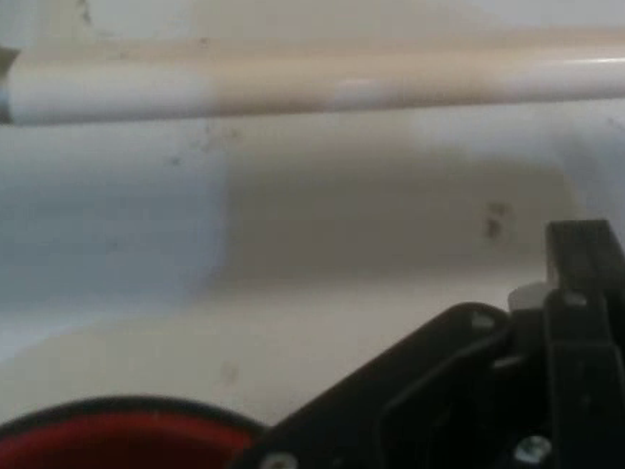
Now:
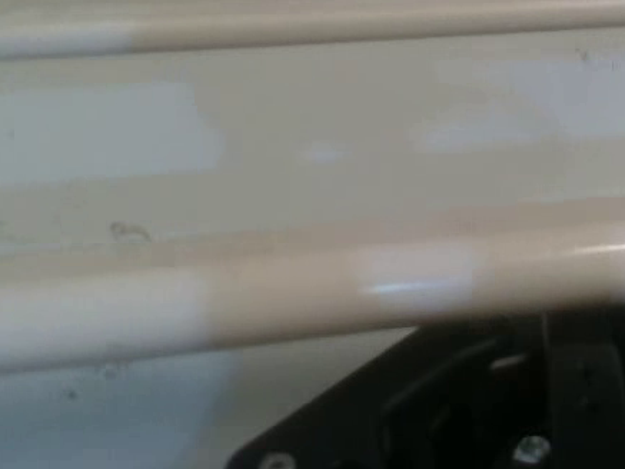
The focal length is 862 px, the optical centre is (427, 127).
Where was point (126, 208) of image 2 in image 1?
[212, 28]
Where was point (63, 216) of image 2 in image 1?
[161, 32]
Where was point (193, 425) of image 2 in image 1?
[272, 189]
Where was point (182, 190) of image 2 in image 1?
[256, 17]
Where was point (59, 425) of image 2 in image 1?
[168, 184]
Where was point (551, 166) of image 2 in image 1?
[560, 14]
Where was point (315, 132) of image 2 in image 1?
out of view
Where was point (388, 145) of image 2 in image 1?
out of view
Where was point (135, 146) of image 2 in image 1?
out of view
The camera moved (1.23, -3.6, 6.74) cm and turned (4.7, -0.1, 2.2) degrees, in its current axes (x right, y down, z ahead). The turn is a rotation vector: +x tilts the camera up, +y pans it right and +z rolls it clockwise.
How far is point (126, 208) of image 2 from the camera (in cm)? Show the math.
In image 1: (212, 28)
Lens distortion: small
Without the rotation = (212, 28) rotated by (-4.7, 0.1, -2.2) degrees = (213, 107)
Disparity in y = 107 - 208 = -101 px
Pixels from centre = 107 - 127 = -20 px
Depth = (focal length * move down - pixels from centre * move ahead) / disparity = (862 * (-3.6) - (-20) * 6.74) / (-101) = (-3103.2 - (-134.8)) / (-101) = -2968.4 / (-101) = 29.4 cm
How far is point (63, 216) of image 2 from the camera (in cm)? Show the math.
In image 1: (161, 32)
Lens distortion: small
Without the rotation = (161, 32) rotated by (-4.7, 0.1, -2.2) degrees = (162, 113)
Disparity in y = 113 - 216 = -103 px
Pixels from centre = 113 - 127 = -14 px
Depth = (focal length * move down - pixels from centre * move ahead) / disparity = (862 * (-3.6) - (-14) * 6.74) / (-103) = (-3103.2 - (-94.36)) / (-103) = -3008.84 / (-103) = 29.2 cm
